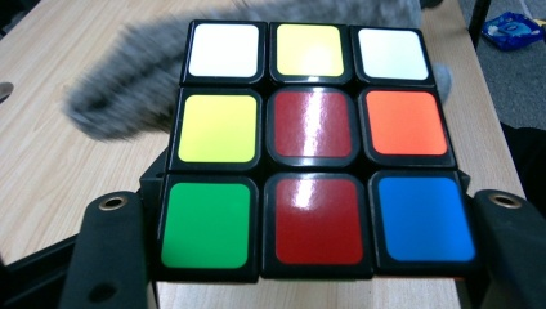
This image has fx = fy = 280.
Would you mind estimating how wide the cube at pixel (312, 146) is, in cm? About 2.4 centimetres.
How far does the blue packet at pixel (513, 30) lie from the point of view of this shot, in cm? About 110.0 centimetres.
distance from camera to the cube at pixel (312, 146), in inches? About 2.9 inches.
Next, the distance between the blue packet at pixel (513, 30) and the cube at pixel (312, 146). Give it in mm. About 1476 millimetres.
